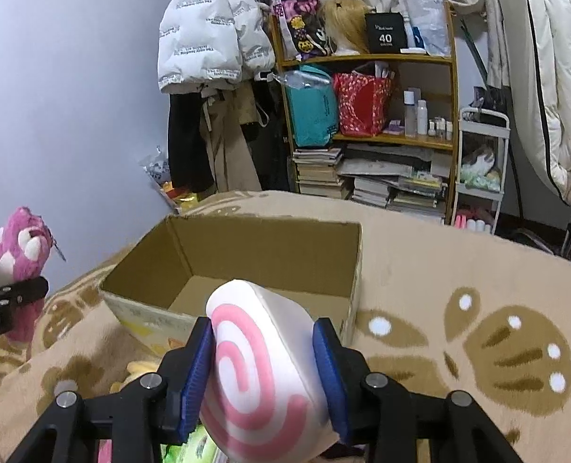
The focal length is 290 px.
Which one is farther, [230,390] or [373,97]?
[373,97]

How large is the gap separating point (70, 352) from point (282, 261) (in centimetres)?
32.9

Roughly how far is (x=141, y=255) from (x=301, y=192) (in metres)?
1.032

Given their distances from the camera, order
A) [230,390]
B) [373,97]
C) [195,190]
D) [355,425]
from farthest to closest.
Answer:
[195,190], [373,97], [230,390], [355,425]

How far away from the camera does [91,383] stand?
0.264 meters

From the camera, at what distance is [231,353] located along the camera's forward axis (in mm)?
99

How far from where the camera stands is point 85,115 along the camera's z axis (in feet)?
3.154

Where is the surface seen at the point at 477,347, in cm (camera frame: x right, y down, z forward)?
(21.6, 12.4, 25.4)

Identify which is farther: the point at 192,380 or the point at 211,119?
the point at 211,119

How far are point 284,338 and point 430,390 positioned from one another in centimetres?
23.1

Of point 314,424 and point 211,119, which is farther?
point 211,119

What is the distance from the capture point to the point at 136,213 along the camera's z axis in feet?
4.211

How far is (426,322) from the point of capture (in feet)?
0.992

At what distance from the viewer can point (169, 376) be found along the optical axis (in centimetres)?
7.3

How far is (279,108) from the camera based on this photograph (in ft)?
4.198

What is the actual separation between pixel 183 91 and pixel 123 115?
0.415 m

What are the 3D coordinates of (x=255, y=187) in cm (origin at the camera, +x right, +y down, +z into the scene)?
(-13.3, -19.6, 128.9)

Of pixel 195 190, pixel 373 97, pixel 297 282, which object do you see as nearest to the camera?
pixel 297 282

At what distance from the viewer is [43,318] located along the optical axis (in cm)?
37.1

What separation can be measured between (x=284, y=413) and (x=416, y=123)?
117.7cm

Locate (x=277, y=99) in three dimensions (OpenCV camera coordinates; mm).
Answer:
(-27, -620, 1270)

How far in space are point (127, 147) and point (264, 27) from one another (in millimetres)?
796

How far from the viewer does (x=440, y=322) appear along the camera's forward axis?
0.980ft
